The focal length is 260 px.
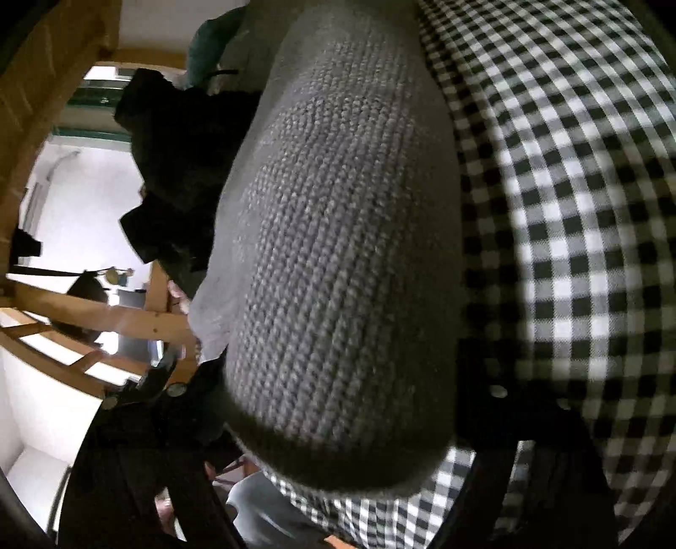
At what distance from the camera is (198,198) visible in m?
0.346

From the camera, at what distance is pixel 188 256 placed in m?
0.488

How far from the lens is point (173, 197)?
13.66 inches

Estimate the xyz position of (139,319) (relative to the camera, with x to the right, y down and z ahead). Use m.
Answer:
(-0.684, 0.156, 0.700)

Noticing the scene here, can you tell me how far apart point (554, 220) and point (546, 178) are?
0.012 m

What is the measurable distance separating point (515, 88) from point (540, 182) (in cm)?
3.8

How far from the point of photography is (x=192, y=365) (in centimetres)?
80.3

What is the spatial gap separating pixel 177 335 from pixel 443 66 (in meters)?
0.997

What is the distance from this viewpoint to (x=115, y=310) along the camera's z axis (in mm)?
636

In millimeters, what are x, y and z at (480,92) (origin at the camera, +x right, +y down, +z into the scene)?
(54, -69, 68)

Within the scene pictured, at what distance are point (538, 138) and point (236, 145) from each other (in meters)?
0.366

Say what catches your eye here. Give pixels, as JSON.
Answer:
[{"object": "checked cloth", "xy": [571, 211]}, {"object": "teal cloth", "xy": [211, 46]}]

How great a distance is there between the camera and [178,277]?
1.731ft

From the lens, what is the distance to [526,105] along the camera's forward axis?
53 mm

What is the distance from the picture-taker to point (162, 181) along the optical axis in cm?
33.0
